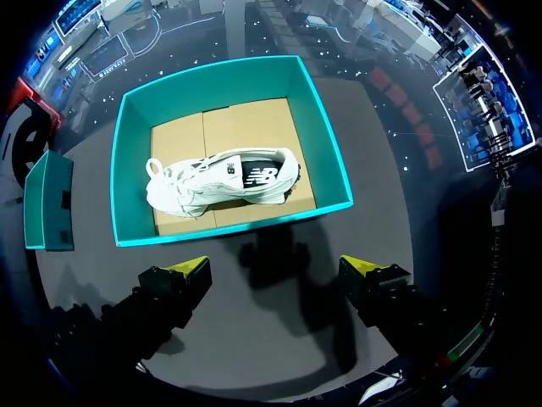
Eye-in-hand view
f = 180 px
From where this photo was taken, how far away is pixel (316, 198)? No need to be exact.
14 in.
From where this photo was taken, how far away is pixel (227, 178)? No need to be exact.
10 in.
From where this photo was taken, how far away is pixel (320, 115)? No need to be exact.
10 in.
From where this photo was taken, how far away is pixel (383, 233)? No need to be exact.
15 in.
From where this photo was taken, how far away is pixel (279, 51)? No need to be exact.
18 in.
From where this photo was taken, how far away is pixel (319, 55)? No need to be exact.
19 in.
